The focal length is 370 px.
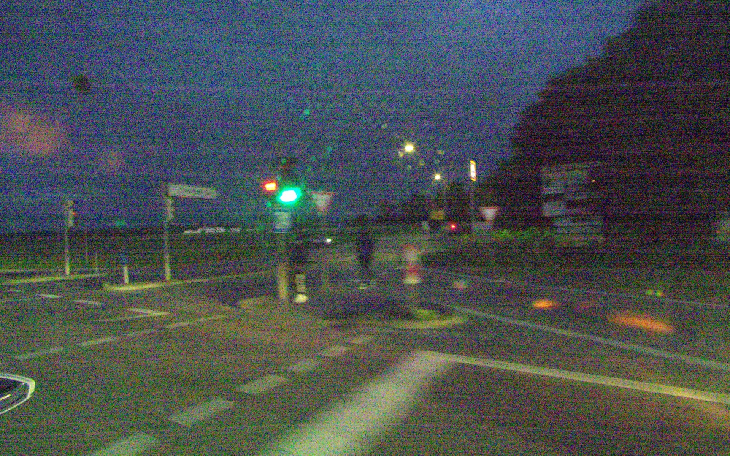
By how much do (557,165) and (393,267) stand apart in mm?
12055

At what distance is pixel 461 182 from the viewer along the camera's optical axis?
5469 cm

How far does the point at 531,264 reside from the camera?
16.1m

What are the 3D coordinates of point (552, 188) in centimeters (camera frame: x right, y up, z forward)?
(1150, 275, 2298)

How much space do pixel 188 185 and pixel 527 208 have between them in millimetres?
19840

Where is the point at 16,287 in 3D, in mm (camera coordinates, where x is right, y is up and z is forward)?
(-13093, -1890, 14009)

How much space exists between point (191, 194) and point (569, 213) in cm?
2082

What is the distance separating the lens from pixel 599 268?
15581 mm

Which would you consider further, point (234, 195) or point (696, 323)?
point (234, 195)

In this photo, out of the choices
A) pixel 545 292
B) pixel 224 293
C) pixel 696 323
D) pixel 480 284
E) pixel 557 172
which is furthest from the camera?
pixel 557 172

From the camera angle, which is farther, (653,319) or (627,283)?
(627,283)

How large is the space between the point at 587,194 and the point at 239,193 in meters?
19.5

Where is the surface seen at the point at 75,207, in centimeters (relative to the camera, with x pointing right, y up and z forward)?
(-1481, 135, 1907)

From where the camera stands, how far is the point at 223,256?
1232 inches

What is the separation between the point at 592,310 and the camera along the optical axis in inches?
306

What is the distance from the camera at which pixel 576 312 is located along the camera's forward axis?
300 inches

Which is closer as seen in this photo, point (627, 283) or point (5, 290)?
point (627, 283)

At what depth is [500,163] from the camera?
27.9 m

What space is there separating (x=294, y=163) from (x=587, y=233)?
19.7 metres

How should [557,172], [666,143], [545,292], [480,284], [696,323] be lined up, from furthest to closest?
[557,172] > [666,143] > [480,284] > [545,292] > [696,323]

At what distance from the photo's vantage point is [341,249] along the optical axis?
129 ft

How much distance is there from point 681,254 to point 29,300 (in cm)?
2316

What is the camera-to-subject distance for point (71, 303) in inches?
389
